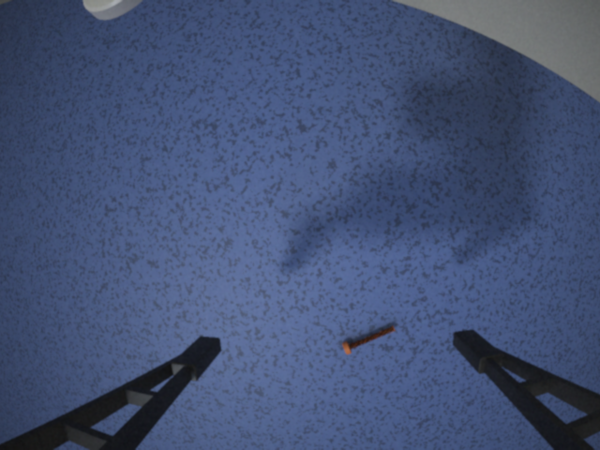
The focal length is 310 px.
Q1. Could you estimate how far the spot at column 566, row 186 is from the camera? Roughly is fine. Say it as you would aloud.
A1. nineteen centimetres

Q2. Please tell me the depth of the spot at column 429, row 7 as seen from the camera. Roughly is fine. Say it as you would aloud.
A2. one hundred two centimetres

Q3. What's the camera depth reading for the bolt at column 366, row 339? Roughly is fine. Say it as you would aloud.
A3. twenty centimetres

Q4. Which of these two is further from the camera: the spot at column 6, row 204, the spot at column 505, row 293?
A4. the spot at column 6, row 204

